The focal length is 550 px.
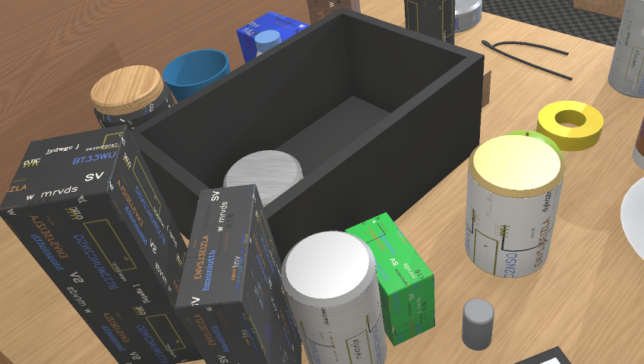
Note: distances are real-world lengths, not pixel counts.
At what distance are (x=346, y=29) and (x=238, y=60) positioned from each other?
43.0 centimetres

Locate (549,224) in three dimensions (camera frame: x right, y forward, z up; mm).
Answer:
(186, 452, -34)

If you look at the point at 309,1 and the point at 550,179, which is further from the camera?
the point at 309,1

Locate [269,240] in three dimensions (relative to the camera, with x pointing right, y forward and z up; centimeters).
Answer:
(-3.7, 38.9, -4.1)

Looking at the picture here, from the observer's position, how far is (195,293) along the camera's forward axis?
30.7cm

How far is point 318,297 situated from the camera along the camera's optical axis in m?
0.362

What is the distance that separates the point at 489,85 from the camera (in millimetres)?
660

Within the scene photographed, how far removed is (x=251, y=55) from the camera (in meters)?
0.771

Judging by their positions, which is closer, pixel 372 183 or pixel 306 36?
pixel 372 183

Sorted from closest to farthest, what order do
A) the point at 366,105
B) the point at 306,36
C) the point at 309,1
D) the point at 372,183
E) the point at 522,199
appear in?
the point at 522,199
the point at 372,183
the point at 306,36
the point at 366,105
the point at 309,1

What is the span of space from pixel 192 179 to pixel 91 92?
0.200m

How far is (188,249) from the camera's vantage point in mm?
332

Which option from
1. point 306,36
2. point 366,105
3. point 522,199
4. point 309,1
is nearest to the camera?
point 522,199

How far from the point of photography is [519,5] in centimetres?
226.1

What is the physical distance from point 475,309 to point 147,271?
9.79 inches

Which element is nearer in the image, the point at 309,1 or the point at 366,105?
the point at 366,105

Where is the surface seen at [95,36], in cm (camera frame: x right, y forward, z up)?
(-34.3, 83.6, 22.0)

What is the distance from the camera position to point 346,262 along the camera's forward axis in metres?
0.379

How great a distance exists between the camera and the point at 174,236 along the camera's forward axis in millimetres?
455

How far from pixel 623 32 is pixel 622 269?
285 mm

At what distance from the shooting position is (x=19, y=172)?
369mm

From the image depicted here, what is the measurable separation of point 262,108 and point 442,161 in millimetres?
209
